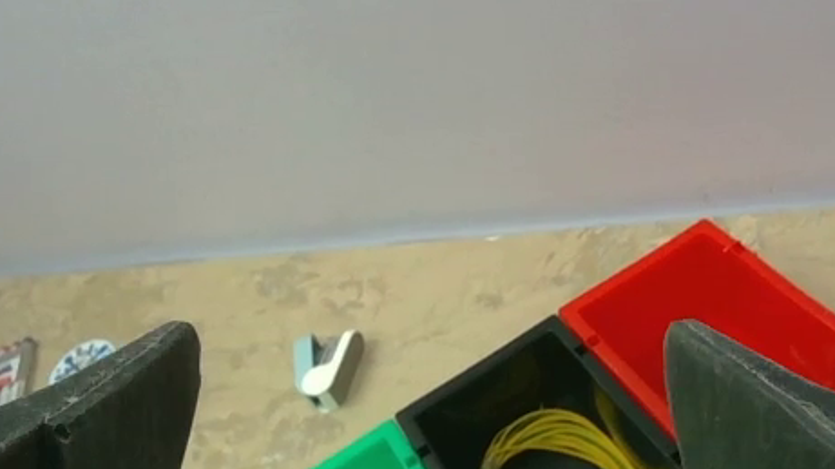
[request] To centre the red bin at [725, 306] in a zoomed-in view, which direction should the view window pan, right or left?
[reply] right
[request] Which border of the image, right or left, is nearer to the red bin at [725, 306]?
[reply] right
